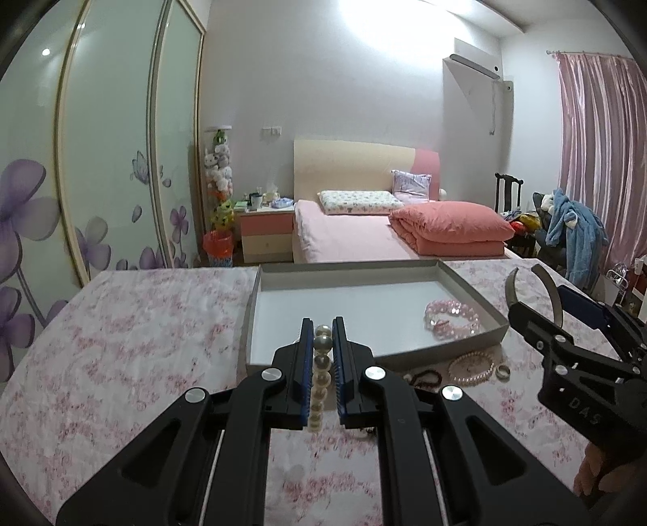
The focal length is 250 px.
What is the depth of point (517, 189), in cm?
213.0
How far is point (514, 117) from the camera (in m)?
2.051
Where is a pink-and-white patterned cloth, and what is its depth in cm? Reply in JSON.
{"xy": [138, 338], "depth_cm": 25.4}
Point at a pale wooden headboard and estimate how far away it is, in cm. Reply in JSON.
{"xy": [324, 165], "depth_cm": 210.8}
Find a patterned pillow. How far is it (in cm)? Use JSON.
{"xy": [335, 201], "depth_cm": 188.8}
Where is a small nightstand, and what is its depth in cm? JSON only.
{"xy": [266, 229], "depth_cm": 199.0}
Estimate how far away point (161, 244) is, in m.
1.361
